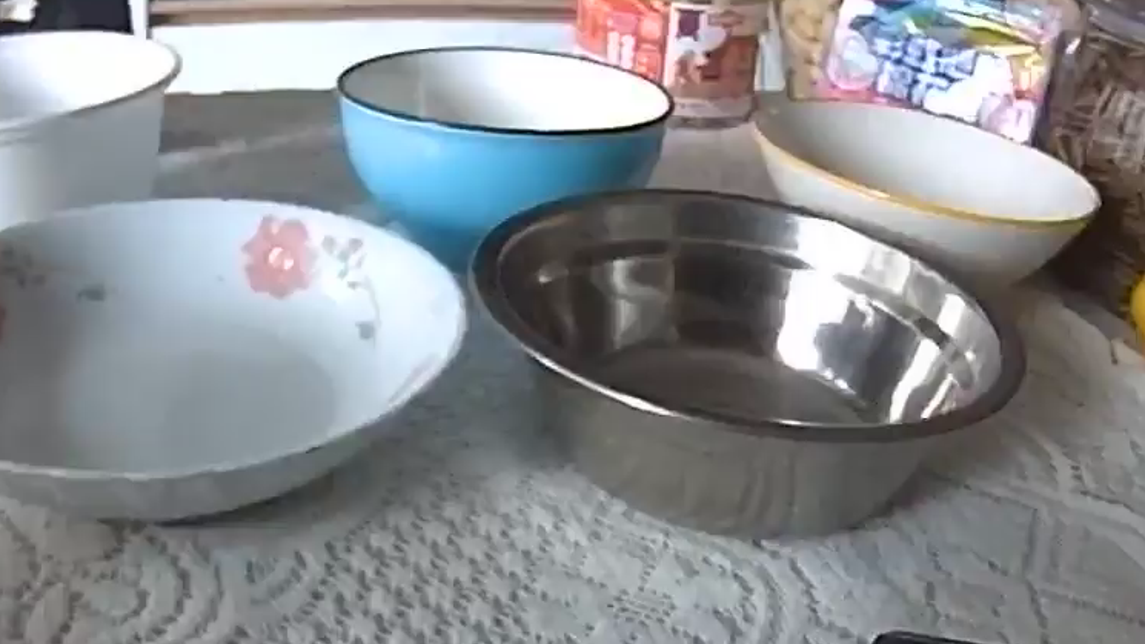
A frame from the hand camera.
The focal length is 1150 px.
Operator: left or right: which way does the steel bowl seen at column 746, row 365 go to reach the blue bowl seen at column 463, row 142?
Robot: left
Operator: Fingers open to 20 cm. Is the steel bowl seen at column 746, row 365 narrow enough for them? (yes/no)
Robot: Yes.
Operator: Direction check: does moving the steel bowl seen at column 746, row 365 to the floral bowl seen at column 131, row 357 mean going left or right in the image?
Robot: left
